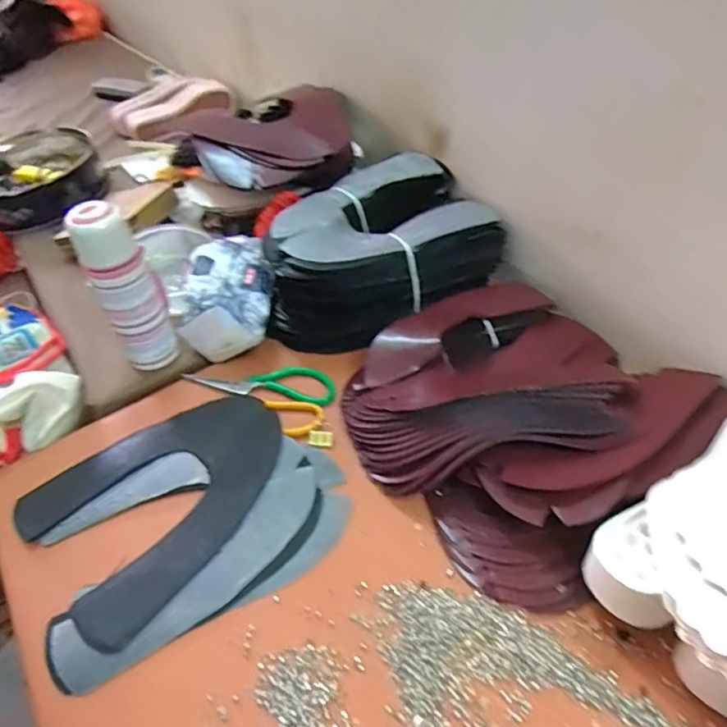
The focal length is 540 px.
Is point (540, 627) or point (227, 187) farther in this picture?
point (227, 187)

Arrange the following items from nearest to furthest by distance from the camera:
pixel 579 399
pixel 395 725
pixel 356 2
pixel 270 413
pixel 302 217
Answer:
1. pixel 395 725
2. pixel 579 399
3. pixel 270 413
4. pixel 302 217
5. pixel 356 2

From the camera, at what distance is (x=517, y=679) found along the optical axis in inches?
17.48

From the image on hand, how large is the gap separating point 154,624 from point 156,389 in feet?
0.98

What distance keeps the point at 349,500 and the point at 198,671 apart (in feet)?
0.67

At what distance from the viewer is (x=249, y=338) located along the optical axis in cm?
67.6

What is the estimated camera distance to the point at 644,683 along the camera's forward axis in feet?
1.44

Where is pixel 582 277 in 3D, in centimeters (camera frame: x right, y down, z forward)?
(27.6, -10.8, 68.2)

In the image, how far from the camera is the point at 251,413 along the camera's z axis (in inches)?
24.43

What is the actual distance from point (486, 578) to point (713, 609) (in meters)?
0.18

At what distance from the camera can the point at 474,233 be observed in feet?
2.24

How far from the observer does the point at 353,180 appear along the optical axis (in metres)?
0.77

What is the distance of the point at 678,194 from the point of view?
1.931ft

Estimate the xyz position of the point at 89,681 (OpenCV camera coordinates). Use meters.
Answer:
(-0.231, 0.268, 0.458)

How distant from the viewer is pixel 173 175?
920 millimetres

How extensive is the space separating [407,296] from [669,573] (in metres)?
0.41

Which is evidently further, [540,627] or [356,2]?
[356,2]

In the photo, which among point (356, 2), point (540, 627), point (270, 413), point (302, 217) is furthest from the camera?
point (356, 2)

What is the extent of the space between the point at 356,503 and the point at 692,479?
1.011 feet

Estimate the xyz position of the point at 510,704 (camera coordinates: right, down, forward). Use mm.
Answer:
(117, 271, 432)

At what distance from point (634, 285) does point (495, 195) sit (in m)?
0.22

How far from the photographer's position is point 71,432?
64.5cm

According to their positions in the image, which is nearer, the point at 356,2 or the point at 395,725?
the point at 395,725
